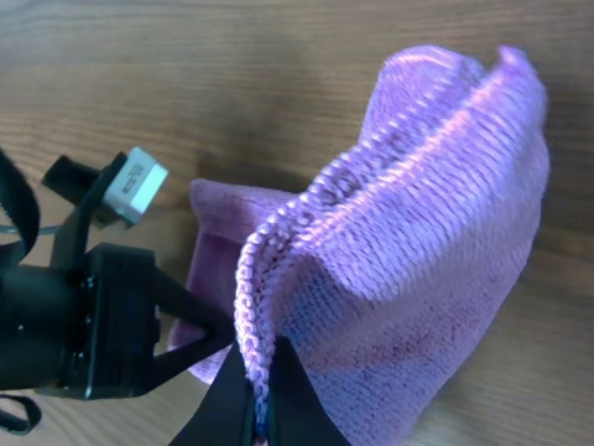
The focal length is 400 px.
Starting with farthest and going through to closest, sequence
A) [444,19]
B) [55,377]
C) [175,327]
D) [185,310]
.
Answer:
1. [444,19]
2. [175,327]
3. [185,310]
4. [55,377]

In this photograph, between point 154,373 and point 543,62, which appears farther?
point 543,62

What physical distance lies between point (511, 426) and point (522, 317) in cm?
5.1

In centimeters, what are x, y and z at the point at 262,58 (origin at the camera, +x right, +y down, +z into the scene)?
(-2.8, -13.1, 31.9)

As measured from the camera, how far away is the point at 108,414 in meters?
0.271

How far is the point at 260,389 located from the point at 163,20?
0.401m

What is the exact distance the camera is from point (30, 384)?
162mm

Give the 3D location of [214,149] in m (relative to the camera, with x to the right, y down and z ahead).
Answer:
(-0.065, -0.057, 0.308)

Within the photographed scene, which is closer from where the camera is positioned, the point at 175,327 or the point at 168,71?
the point at 175,327

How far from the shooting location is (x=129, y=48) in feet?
1.259

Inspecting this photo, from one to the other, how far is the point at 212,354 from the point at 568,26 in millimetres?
288

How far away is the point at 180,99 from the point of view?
1.108 feet

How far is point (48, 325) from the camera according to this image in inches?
6.45

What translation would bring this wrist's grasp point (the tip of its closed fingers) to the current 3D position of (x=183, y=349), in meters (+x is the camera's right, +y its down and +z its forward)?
(-0.053, 0.036, 0.122)

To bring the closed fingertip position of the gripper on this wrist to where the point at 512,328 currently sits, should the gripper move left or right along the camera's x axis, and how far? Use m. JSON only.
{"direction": "right", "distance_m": 0.117}

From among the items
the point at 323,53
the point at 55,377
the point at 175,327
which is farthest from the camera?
the point at 323,53

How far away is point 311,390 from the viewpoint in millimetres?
68

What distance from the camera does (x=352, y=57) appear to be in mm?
290

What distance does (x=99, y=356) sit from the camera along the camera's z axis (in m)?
0.161

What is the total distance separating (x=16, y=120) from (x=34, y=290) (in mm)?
350

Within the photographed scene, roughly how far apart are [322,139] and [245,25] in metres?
0.139

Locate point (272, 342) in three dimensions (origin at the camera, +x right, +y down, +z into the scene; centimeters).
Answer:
(-0.5, 2.5, 8.3)

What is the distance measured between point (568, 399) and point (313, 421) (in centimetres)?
19.0

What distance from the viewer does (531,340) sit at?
20.7cm

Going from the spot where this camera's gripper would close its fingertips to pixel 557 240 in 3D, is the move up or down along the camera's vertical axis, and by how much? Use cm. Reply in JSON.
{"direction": "up", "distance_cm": 2.5}

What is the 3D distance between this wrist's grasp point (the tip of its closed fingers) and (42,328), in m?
0.121
